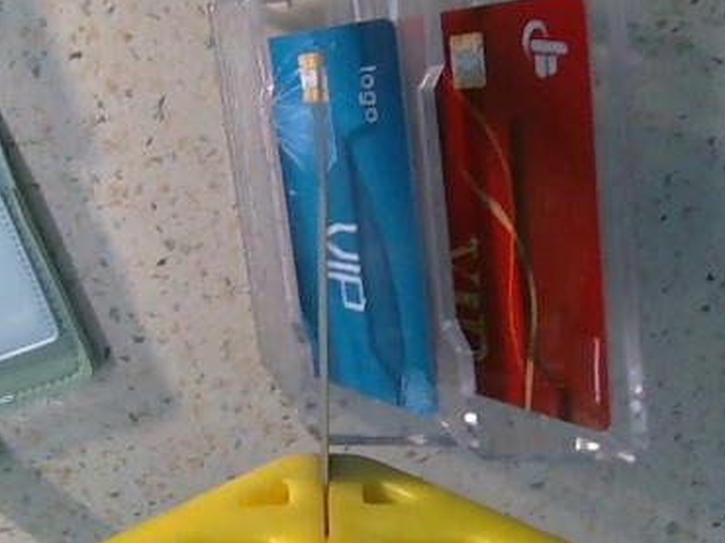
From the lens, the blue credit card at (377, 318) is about 17.1 cm away.
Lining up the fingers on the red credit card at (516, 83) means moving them 3.5 cm to the right and 3.0 cm up.
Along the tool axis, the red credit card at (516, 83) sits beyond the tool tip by 7.0 cm.
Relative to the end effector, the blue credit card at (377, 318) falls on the right.
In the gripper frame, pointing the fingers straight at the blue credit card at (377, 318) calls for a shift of 1.2 cm to the right and 2.5 cm down.
